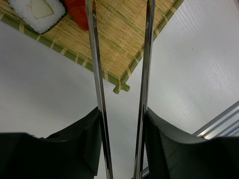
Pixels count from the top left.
How far away from the fingertips is the rice roll at (37, 13)? [millimeters] Just the number.
128
